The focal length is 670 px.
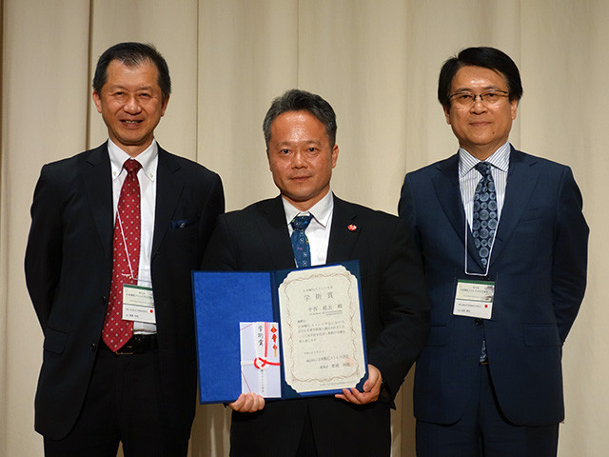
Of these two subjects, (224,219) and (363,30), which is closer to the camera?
(224,219)

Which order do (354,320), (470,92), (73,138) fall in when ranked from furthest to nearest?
(73,138)
(470,92)
(354,320)

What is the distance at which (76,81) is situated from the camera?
3.06 metres

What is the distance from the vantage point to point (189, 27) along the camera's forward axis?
312 cm

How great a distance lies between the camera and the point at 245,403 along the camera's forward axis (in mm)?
1722

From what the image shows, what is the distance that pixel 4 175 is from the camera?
309cm

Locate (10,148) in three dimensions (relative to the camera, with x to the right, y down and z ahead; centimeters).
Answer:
(-136, -37, 308)

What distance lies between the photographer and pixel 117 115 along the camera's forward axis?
2.06 metres

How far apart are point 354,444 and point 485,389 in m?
0.47

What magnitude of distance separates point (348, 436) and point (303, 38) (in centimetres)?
204

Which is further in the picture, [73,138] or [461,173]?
[73,138]

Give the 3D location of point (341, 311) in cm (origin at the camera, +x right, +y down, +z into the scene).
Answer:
(10, 22, 175)

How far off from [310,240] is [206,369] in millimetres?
473

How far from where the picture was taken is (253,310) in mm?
1762

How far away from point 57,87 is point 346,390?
83.3 inches

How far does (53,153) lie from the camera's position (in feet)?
10.0

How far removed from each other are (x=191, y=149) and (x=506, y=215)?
1605 mm

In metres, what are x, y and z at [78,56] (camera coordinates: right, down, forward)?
(-1.04, -0.79, 3.07)

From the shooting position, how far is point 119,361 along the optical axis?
1.98m

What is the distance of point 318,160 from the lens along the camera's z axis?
1925 mm

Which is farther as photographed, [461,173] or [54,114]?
[54,114]

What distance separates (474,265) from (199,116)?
1.66 meters

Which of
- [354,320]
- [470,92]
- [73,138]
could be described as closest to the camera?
[354,320]
